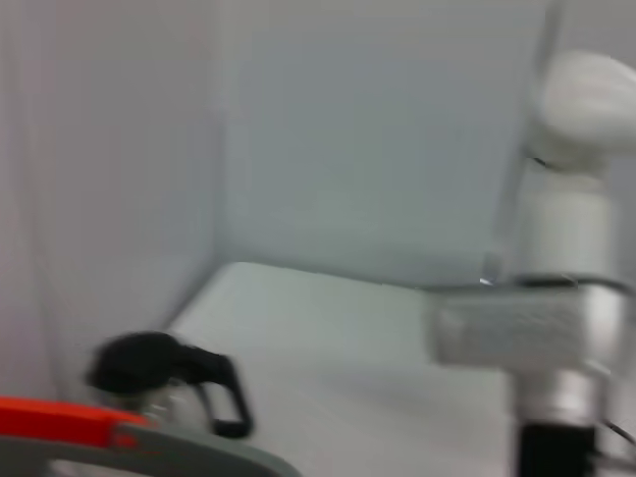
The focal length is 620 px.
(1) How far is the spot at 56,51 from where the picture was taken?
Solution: 48.1 cm
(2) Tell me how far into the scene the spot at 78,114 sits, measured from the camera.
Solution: 52.1 cm
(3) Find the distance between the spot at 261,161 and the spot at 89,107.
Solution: 32.8 cm
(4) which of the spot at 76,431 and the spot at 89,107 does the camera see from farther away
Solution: the spot at 89,107
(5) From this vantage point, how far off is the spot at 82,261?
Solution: 55.6 cm
